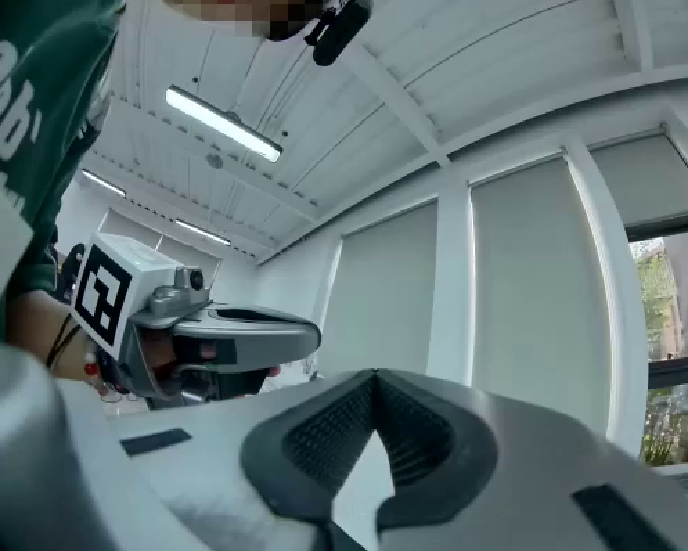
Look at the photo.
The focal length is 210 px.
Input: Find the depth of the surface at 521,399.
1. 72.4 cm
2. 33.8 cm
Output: 1
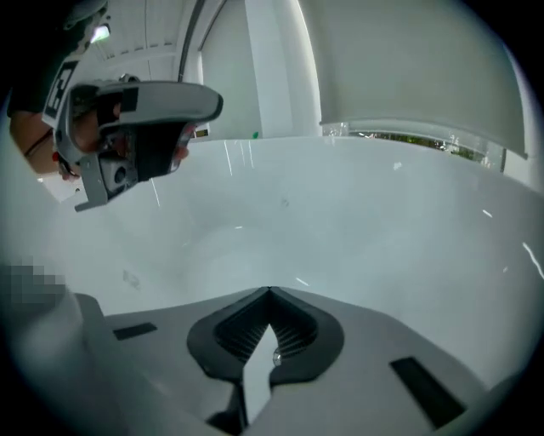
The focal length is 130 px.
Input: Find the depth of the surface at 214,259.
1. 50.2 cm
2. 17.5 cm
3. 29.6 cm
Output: 1
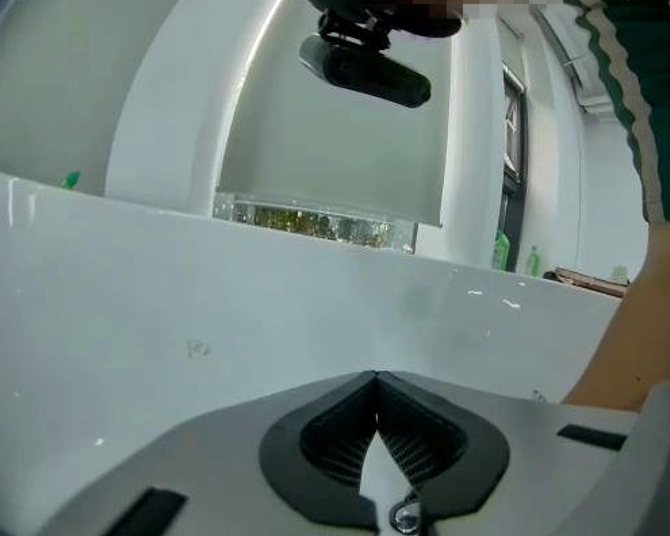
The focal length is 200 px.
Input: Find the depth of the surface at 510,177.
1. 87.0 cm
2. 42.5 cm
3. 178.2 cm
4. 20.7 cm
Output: 1
